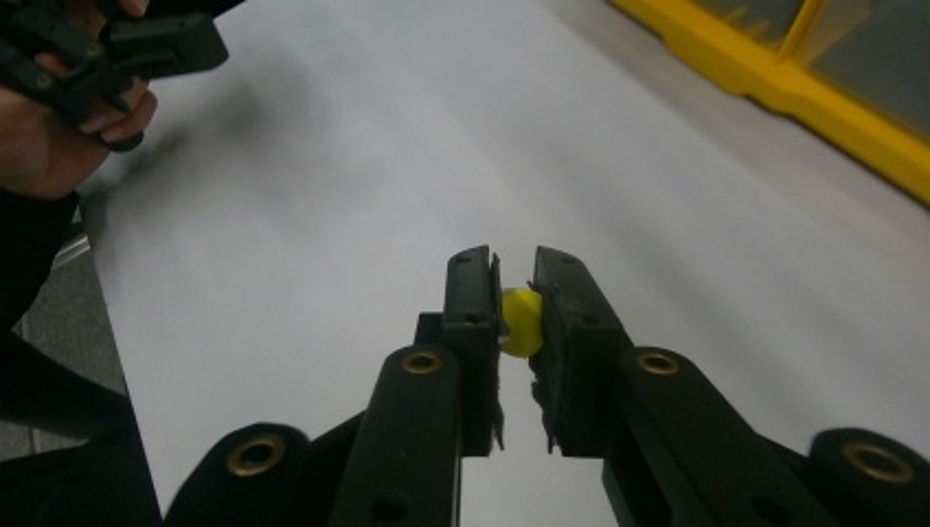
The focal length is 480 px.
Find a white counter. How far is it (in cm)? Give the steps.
Location: (330, 198)
Endpoints: (96, 262), (916, 205)
Span in pixels = √((916 − 96)² + (262 − 205)²) = 822 px
Real span ≈ 46.4 cm
Distance = focal length × real span / span in pixels = 480 × 46.4 / 822 = 27.1 cm
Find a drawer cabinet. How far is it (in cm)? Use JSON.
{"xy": [768, 75], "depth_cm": 24.1}
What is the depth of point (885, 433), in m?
0.19
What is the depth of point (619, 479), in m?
0.07
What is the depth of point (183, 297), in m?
0.29
